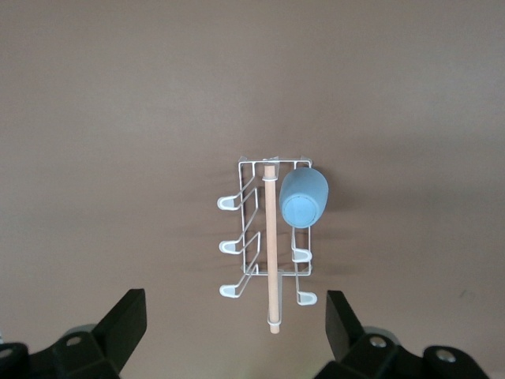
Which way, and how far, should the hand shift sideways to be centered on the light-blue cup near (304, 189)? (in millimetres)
79 mm right, roughly.
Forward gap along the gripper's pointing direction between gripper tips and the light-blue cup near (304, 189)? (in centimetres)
Close to 27.4 cm.
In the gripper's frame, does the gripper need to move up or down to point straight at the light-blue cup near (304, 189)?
The gripper should go up.
